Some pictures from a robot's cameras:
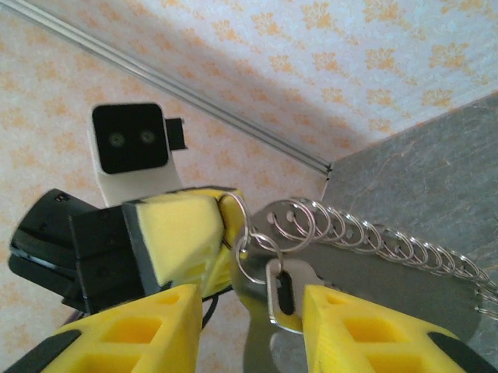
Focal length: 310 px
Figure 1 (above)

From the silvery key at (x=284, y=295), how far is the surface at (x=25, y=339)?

about 0.809 metres

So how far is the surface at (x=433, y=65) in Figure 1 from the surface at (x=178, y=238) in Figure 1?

about 0.500 metres

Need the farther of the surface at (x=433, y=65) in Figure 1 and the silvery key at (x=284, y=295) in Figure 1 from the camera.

the surface at (x=433, y=65) in Figure 1

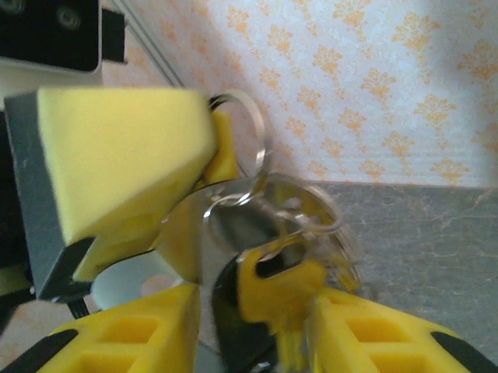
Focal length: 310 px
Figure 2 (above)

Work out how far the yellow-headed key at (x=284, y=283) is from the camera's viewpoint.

about 0.076 metres

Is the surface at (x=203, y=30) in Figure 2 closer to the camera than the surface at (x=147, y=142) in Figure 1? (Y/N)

N

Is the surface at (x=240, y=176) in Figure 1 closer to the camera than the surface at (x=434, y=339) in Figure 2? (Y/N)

N

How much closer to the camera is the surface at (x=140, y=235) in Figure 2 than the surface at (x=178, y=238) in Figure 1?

0.041 metres

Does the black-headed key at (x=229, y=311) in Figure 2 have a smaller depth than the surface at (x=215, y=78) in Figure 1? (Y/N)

Y

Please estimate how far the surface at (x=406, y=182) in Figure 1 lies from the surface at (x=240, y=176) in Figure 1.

about 0.444 metres

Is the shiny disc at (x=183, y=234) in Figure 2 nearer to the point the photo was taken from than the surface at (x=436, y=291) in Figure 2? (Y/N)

Y

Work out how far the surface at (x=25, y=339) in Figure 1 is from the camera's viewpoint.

about 0.659 metres

